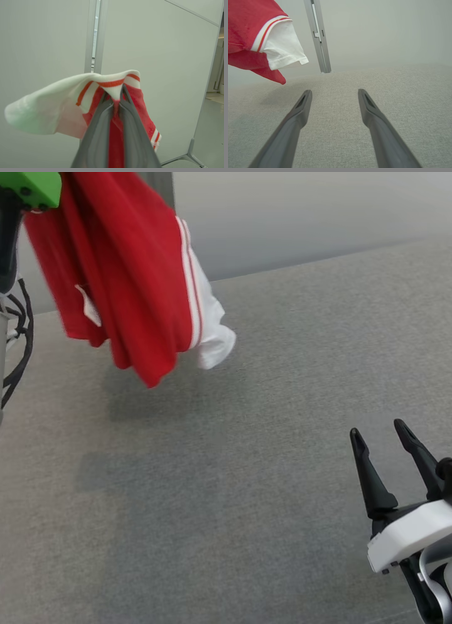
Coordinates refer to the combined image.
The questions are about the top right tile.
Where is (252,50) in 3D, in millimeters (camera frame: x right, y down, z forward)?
(-170, -65, 208)

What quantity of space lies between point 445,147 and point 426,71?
279mm

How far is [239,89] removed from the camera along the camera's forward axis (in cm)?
43.9

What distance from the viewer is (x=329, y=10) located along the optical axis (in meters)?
0.60

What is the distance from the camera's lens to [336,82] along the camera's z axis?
15.19 inches

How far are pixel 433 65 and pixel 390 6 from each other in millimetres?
372

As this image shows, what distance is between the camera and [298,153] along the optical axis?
19.8cm

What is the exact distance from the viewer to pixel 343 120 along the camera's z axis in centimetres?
24.7

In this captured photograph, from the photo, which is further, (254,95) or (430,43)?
(430,43)

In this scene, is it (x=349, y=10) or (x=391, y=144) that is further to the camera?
(x=349, y=10)

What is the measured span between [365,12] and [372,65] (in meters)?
0.31

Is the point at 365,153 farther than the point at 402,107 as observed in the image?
No

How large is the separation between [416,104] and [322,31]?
587 mm

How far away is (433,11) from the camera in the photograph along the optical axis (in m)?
0.60

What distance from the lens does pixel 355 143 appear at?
0.20m

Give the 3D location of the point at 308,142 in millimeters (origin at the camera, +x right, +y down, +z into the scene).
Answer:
(-59, 110, 212)

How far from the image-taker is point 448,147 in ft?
0.62
